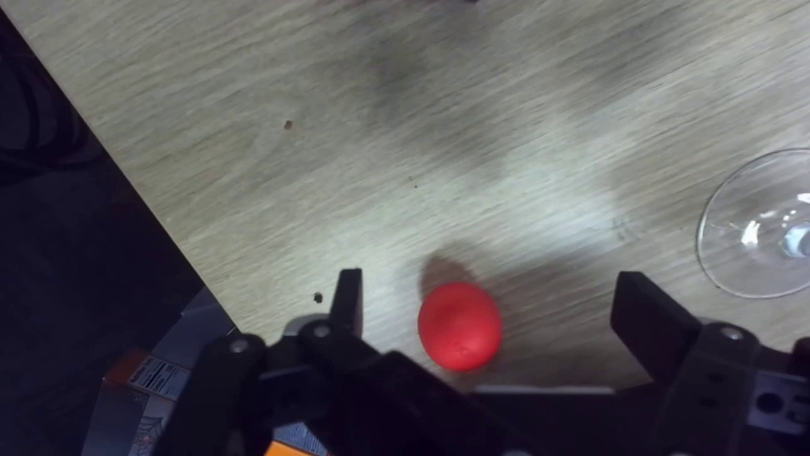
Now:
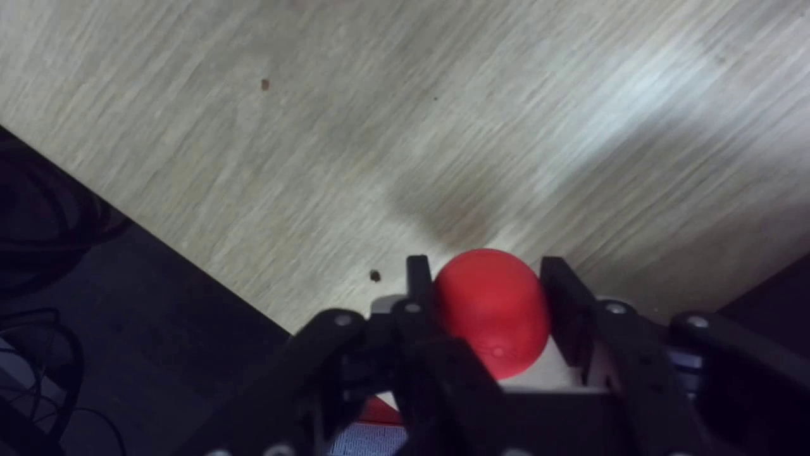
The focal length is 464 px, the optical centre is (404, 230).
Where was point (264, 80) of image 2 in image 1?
[289, 121]
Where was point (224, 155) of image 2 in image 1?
[232, 164]
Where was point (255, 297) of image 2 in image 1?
[212, 281]
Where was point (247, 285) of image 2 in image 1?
[210, 269]
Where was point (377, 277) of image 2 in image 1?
[319, 299]
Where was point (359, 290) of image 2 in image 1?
[301, 304]
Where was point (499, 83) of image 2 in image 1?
[466, 194]
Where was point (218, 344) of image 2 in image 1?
[122, 267]
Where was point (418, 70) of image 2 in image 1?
[410, 162]
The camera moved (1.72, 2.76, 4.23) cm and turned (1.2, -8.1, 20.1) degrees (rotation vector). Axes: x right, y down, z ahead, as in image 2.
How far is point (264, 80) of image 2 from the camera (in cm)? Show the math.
Match in image 1: (289, 121)
Lens distortion: small
With the camera's turn undone = (289, 121) rotated by (-1.2, 8.1, -20.1) degrees = (328, 167)
Disparity in y = 167 − 80 = 87 px
Pixels from centre = 167 − 230 = -63 px
Depth = (focal length × move down − pixels from centre × move ahead) / disparity = (464 × 2.76 − (-63) × 4.23) / 87 = (1280.64 − (-266.49)) / 87 = 1547.13 / 87 = 17.8 cm
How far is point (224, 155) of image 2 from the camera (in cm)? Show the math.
Match in image 1: (232, 164)
Lens distortion: small
With the camera's turn undone = (232, 164) rotated by (-1.2, 8.1, -20.1) degrees = (293, 226)
Disparity in y = 226 − 155 = 71 px
Pixels from centre = 226 − 230 = -4 px
Depth = (focal length × move down − pixels from centre × move ahead) / disparity = (464 × 2.76 − (-4) × 4.23) / 71 = (1280.64 − (-16.92)) / 71 = 1297.56 / 71 = 18.3 cm
